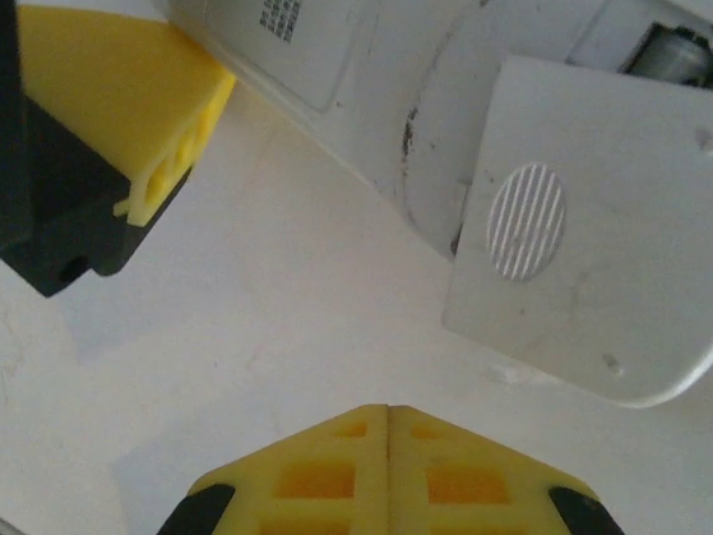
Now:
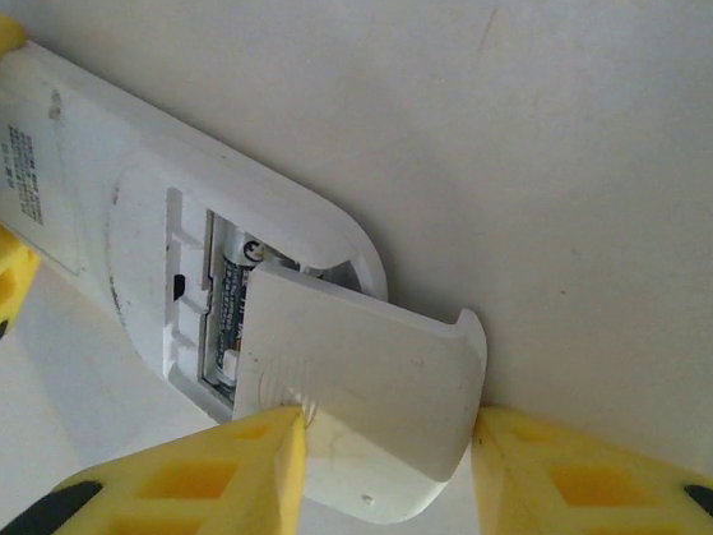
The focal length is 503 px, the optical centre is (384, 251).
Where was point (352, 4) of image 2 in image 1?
out of view
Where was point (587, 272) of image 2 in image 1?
out of view
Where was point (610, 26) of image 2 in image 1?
out of view
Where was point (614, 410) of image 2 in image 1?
out of view
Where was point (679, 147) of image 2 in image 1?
out of view
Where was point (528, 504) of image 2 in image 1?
on the gripper
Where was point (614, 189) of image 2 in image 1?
out of view
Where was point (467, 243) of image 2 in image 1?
out of view
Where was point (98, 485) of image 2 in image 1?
on the gripper
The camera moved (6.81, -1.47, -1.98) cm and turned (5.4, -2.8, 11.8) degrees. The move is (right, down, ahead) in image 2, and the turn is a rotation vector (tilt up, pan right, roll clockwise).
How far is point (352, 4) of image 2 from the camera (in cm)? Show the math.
Match in image 1: out of view, so can't triangulate
Depth by eye ~ 8.1 cm
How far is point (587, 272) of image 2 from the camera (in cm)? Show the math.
Match in image 1: out of view, so can't triangulate
Depth by eye ~ 7.4 cm
